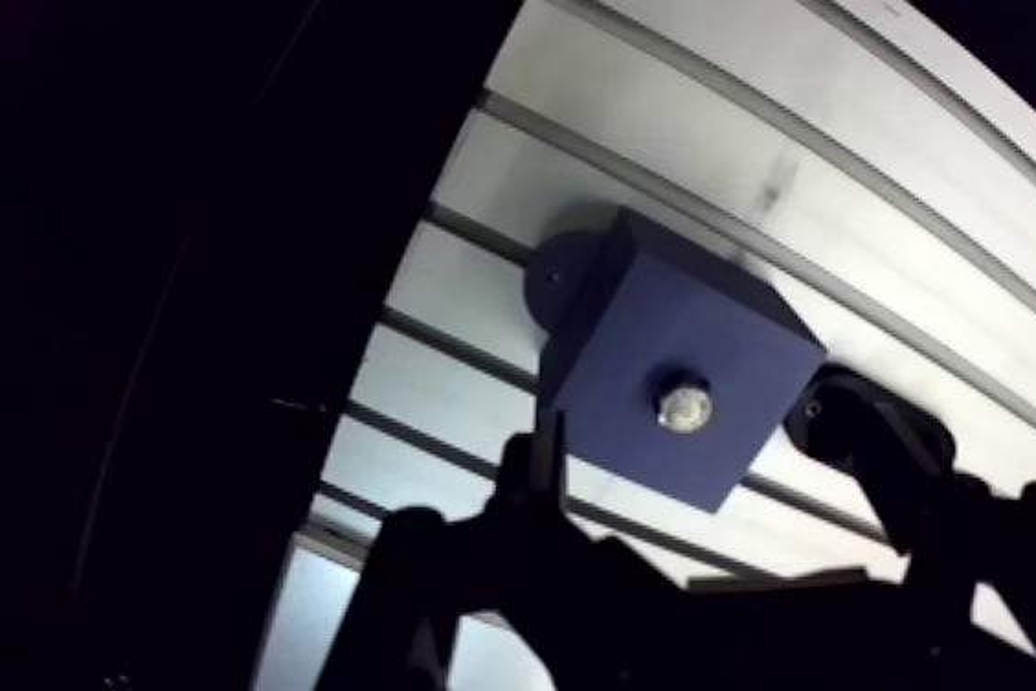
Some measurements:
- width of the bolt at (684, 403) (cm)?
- 1.7 cm.
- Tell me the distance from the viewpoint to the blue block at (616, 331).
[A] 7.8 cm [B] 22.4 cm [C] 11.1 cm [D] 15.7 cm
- [B]
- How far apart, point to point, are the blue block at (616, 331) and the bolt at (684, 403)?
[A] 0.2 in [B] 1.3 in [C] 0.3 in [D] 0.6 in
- [B]
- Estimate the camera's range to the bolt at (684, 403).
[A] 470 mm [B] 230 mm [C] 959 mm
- [B]
